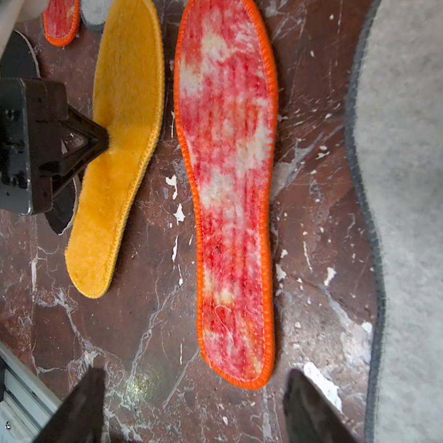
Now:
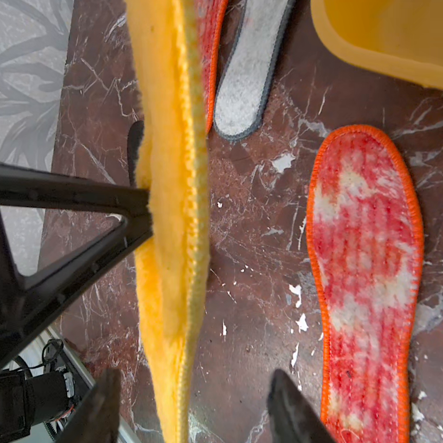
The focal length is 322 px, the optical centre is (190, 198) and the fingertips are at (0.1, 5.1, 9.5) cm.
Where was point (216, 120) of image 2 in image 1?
[83, 10]
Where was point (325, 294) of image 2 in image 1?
[195, 174]
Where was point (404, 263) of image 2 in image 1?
[261, 118]
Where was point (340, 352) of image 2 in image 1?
[210, 230]
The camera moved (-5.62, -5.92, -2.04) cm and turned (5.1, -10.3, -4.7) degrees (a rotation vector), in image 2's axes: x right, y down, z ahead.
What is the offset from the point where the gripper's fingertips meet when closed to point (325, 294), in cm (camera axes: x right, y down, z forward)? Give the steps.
Match in image 1: (195, 174)
Lens distortion: small, but non-square pixels can throw off triangulation
Depth ≈ 23.4 cm
Right of the camera ≈ 9.9 cm
Down from the camera ≈ 6.5 cm
Offset = (right, down, depth) - fingertips = (9.9, 6.5, 23.4) - (0.1, 5.1, 9.5) = (9.8, 1.4, 13.9) cm
Between the fingers? no
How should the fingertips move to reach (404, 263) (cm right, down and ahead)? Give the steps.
Match in image 1: (261, 118)
Lens distortion: small, but non-square pixels can throw off triangulation
Depth ≈ 19.9 cm
Right of the camera ≈ 13.3 cm
Down from the camera ≈ 3.7 cm
Offset = (right, down, depth) - fingertips = (13.3, 3.7, 19.9) - (0.1, 5.1, 9.5) = (13.2, -1.4, 10.4) cm
Between the fingers? no
